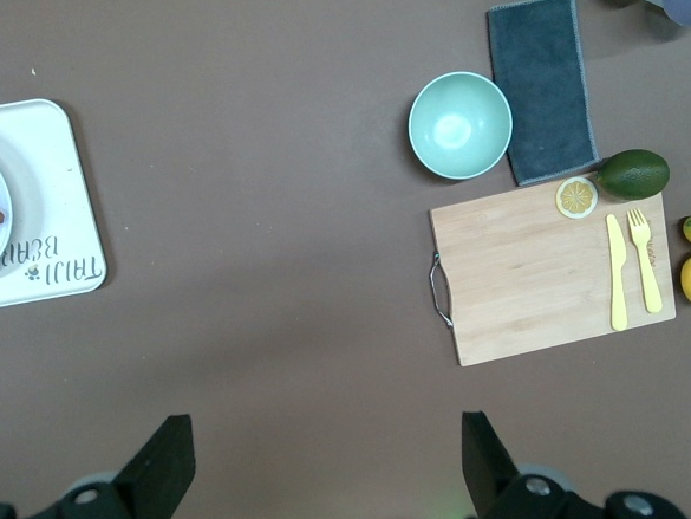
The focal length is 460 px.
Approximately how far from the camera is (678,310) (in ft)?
2.172

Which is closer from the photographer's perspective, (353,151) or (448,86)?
(448,86)

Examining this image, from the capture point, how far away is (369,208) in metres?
0.640

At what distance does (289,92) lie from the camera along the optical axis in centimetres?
61.5

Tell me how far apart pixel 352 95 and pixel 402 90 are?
68 mm

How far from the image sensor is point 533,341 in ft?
2.168

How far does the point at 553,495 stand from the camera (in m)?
0.099

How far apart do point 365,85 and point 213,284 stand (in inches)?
13.69

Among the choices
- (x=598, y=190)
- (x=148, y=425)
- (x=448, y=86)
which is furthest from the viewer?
(x=148, y=425)

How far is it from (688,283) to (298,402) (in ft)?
1.934

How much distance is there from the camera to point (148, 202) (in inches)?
25.11

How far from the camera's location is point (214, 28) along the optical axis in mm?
602

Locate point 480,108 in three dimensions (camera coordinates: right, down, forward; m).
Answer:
(0.179, -0.200, 0.596)

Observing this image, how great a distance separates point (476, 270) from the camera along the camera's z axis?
64.4 cm

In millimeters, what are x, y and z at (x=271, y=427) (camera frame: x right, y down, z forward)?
(-111, 251, 689)

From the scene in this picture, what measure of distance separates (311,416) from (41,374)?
0.396 meters

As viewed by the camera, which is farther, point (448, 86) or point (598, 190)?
point (598, 190)

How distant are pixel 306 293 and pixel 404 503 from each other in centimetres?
36.5

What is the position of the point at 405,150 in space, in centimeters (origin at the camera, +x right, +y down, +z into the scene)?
(8.4, -15.0, 62.7)

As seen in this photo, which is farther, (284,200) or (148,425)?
(148,425)

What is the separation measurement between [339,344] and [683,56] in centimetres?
62.6

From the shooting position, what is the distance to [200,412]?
2.246 ft

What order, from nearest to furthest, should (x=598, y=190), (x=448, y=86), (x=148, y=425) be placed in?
(x=448, y=86) → (x=598, y=190) → (x=148, y=425)
